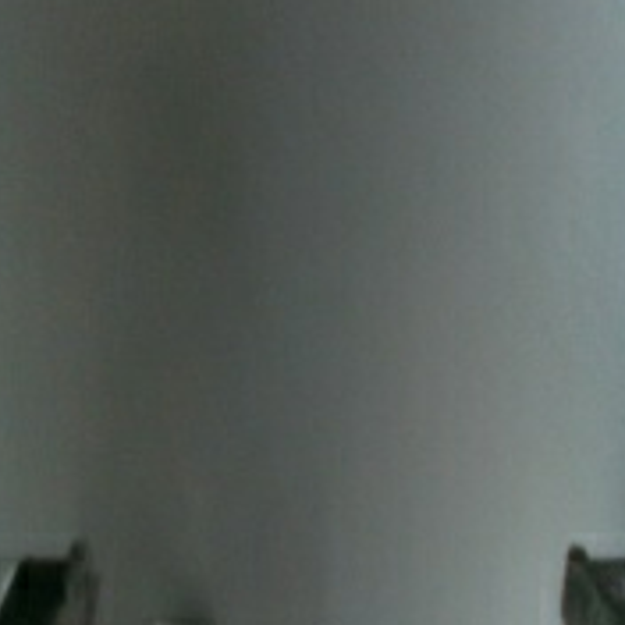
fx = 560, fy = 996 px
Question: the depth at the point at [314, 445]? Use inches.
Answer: 6.9 inches

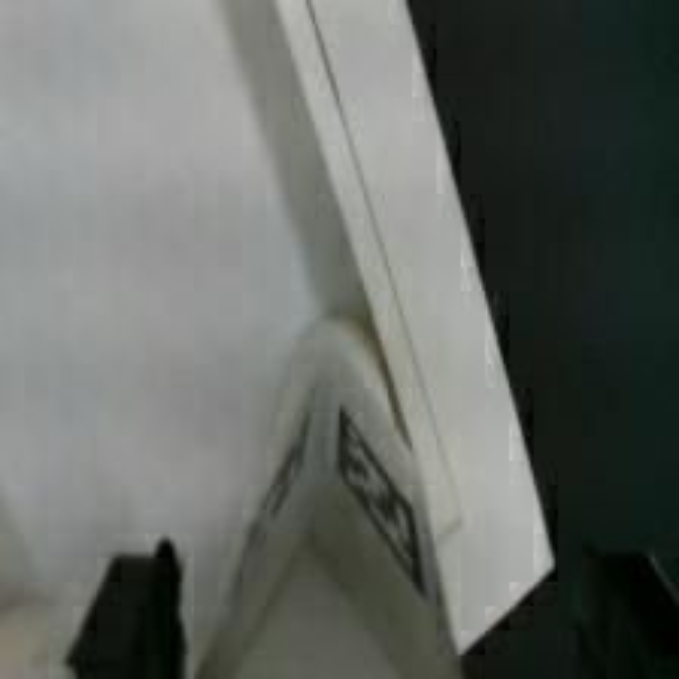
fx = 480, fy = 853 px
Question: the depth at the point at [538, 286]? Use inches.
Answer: 6.1 inches

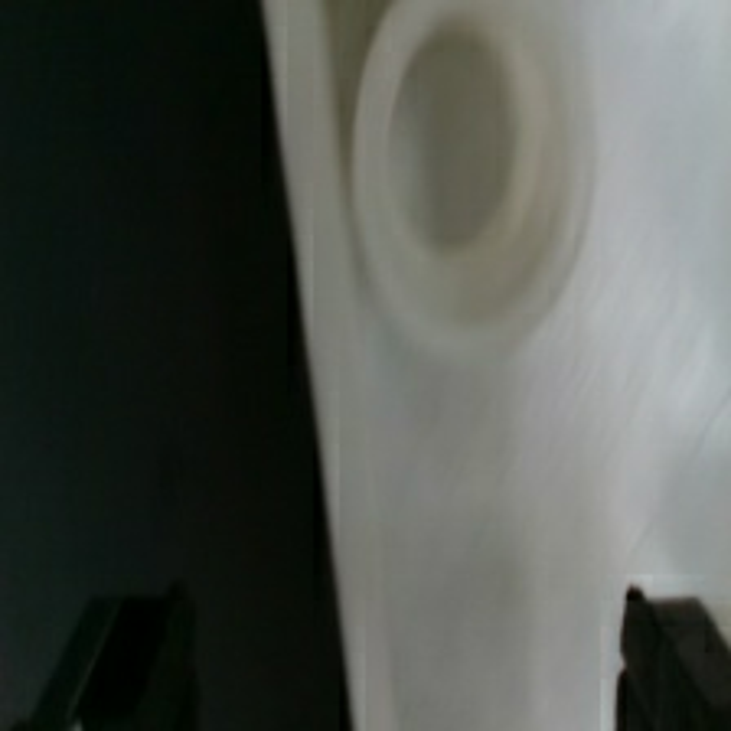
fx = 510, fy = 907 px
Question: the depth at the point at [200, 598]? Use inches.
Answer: 4.7 inches

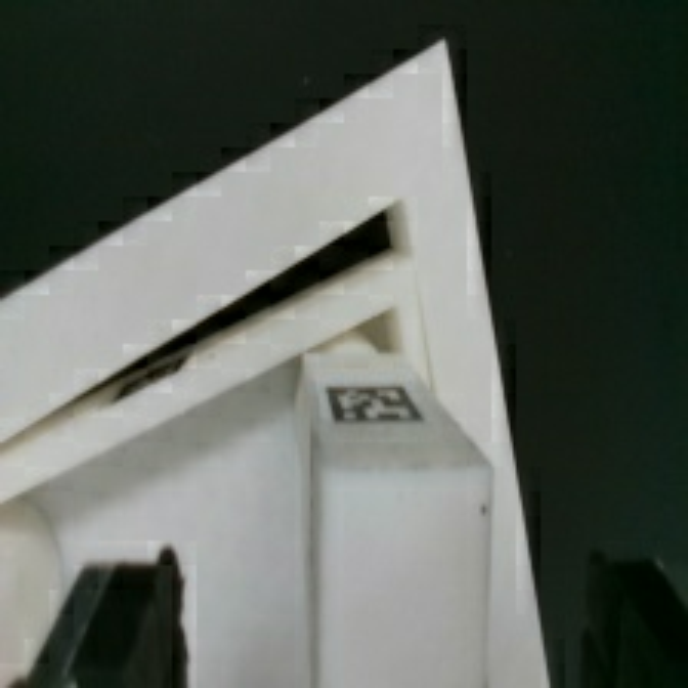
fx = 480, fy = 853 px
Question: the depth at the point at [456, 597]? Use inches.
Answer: 3.5 inches

